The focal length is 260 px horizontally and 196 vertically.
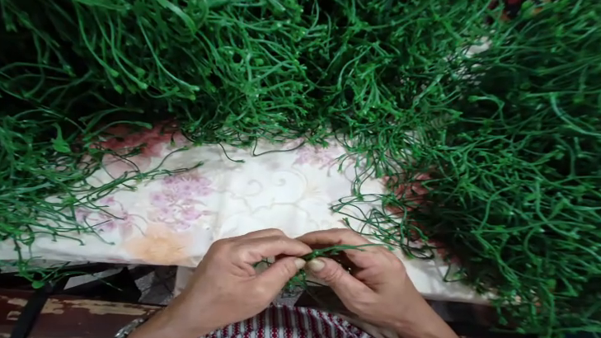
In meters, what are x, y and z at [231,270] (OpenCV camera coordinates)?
(-0.044, 0.084, 0.147)

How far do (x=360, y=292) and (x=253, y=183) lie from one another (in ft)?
0.62

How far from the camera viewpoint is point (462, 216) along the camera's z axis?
25.7 centimetres

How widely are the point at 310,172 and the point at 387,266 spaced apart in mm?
175

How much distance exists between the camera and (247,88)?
187mm

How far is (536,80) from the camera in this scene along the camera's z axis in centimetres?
31.4

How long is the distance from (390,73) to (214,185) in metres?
0.24

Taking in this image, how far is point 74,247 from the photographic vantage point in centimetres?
23.5

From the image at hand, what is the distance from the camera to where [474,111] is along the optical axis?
0.36m

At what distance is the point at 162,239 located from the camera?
9.78 inches

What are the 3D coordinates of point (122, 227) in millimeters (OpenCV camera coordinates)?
(-194, 82, 253)

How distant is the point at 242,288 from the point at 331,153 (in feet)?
0.80

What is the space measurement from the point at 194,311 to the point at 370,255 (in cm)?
13.0

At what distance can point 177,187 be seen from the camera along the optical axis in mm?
290

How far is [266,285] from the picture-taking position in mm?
151

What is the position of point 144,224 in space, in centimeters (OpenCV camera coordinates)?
(-17.1, 7.9, 25.6)

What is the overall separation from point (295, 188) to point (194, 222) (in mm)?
125

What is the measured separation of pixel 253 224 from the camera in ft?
0.89
